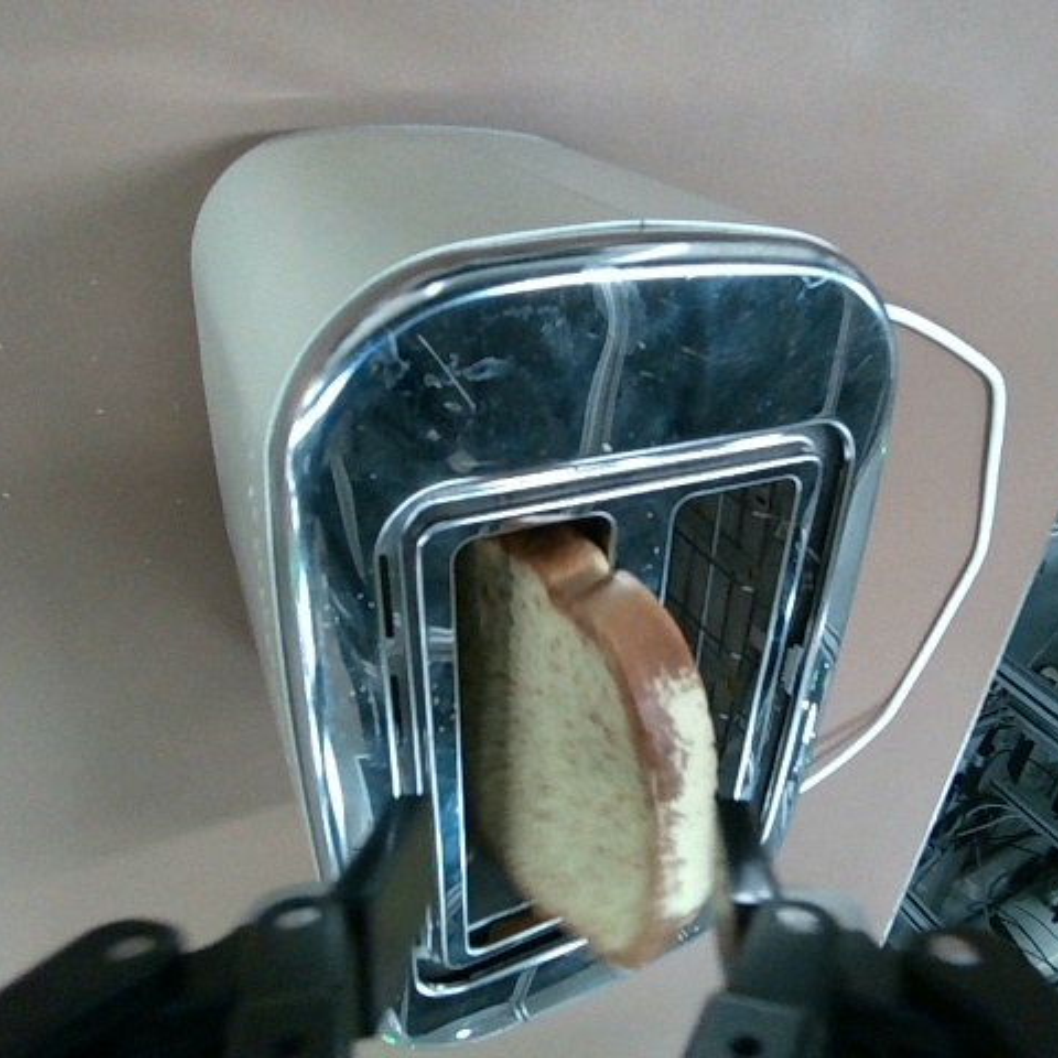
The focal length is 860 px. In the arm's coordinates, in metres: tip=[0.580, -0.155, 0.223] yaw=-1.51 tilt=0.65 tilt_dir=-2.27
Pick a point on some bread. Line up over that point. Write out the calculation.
Bread: pixel (587, 717)
Where the gripper would land: (486, 694)
Gap right in the picture ≈ 0.014 m
Gap up in the picture ≈ 0.006 m, ignoring height (the point only appears below the landing spot because of the viewpoint)
Picture right, in the arm's axes = (cos(yaw), sin(yaw)) = (cos(-1.51), sin(-1.51)) = (0.061, -0.998)
Picture up, in the arm's axes = (-sin(yaw), cos(yaw)) = (0.998, 0.061)
Move = gap right × picture right + gap up × picture up = 0.014 × (0.061, -0.998) + 0.006 × (0.998, 0.061) = (0.007, -0.014) m
Target = tip + move = (0.580, -0.155) + (0.007, -0.014) = (0.587, -0.169) m
Distance to move = √(0.007² + (-0.014)²) = 0.016 m
Lined up to begin with (within 0.02 m)? 0.016 < 0.02, so yes
